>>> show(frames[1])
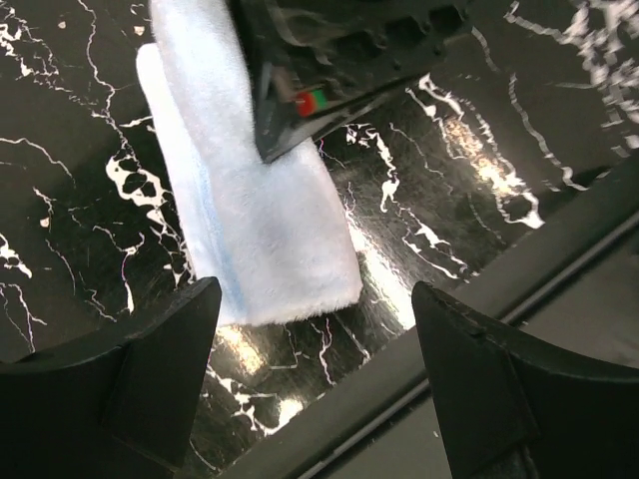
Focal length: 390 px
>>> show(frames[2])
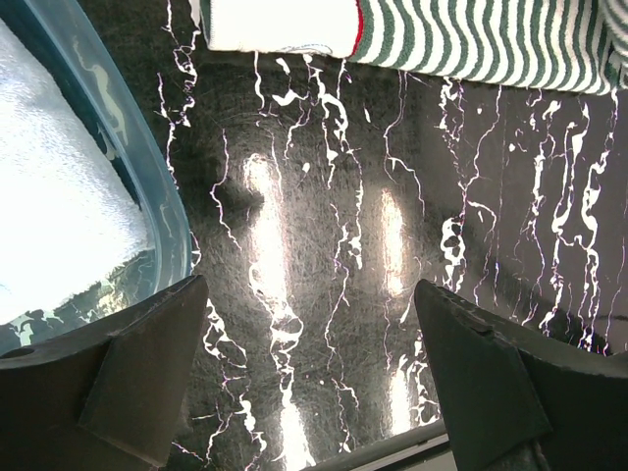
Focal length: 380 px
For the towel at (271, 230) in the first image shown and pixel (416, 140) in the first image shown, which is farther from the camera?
Pixel (416, 140) in the first image shown.

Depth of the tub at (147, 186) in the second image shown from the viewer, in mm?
172 millimeters.

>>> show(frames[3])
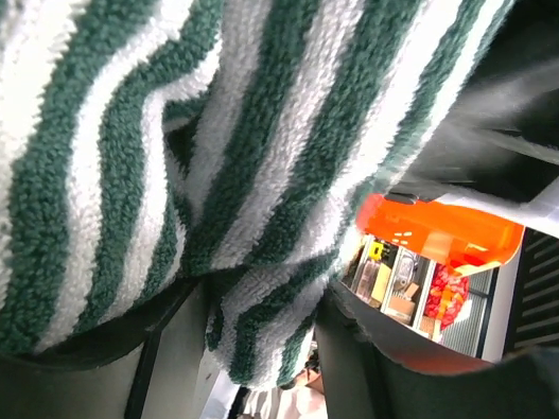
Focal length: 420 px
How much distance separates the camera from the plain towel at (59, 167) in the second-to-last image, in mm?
172 millimeters.

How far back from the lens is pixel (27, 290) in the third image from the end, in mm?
245 millimeters.

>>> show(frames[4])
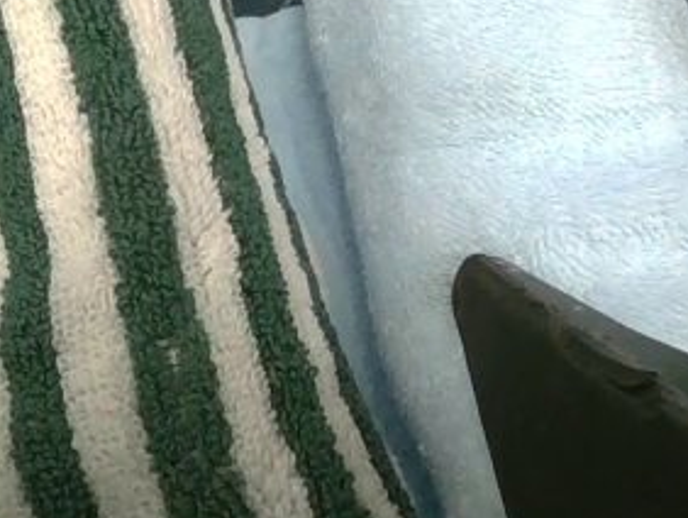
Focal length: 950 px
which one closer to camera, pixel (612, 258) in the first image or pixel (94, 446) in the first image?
Pixel (94, 446) in the first image.

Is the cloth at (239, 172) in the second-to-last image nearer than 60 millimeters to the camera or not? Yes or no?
No.

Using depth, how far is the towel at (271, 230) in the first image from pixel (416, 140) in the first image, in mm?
117 millimeters.

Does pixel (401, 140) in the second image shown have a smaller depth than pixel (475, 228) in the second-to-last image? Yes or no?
Yes.

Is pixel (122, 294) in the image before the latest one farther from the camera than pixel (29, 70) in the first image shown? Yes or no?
No.

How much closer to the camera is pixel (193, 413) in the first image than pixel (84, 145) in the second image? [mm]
66 millimeters.

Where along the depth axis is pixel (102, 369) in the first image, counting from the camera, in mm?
72 millimeters.

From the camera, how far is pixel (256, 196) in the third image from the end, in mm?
263 millimeters.

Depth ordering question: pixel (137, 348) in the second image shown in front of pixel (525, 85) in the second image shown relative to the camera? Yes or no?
Yes.

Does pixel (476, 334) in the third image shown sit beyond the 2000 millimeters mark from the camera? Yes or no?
Yes.

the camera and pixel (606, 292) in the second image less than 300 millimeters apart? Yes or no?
No.

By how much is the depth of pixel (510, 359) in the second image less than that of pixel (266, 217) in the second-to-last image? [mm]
23 millimeters.

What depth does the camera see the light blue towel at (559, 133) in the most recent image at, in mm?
156 millimeters.

